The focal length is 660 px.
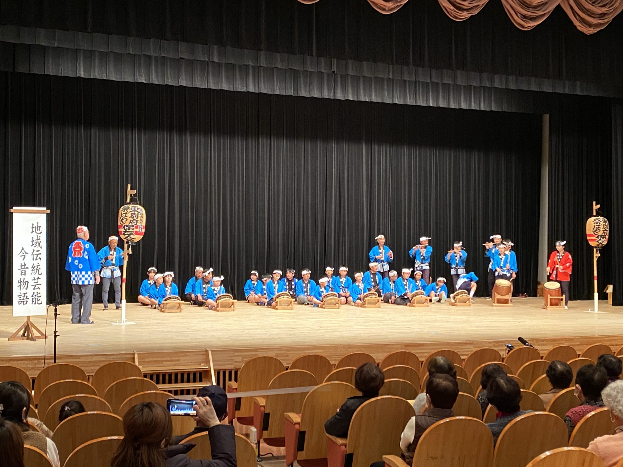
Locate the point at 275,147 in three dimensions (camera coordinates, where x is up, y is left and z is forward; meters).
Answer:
(2.02, 0.85, 15.58)

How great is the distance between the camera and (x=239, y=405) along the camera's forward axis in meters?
5.61

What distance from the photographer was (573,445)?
353cm

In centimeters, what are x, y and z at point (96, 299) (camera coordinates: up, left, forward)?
(-136, 442, 1363)

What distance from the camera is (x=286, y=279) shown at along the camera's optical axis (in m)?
14.5

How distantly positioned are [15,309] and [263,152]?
8424 millimetres

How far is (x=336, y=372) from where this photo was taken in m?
5.09

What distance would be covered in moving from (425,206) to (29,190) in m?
9.24

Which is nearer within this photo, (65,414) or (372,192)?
(65,414)

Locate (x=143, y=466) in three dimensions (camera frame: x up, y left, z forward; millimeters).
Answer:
(-812, 585, 2316)

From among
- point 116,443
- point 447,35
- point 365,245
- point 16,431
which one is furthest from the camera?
point 365,245

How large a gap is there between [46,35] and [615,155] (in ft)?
37.1

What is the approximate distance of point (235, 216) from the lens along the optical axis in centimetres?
1527

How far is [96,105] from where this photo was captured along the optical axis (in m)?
13.9

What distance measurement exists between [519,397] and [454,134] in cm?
1396

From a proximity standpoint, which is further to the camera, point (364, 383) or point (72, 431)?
point (364, 383)

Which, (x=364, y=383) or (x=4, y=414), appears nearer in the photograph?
(x=4, y=414)

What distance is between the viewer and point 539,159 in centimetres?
1725

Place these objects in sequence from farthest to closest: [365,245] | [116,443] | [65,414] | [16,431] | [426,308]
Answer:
1. [365,245]
2. [426,308]
3. [65,414]
4. [116,443]
5. [16,431]

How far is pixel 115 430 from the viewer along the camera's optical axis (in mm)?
3436

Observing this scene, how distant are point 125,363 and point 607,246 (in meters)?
12.8

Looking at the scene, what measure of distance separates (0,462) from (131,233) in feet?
25.5

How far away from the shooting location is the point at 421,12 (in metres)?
10.5
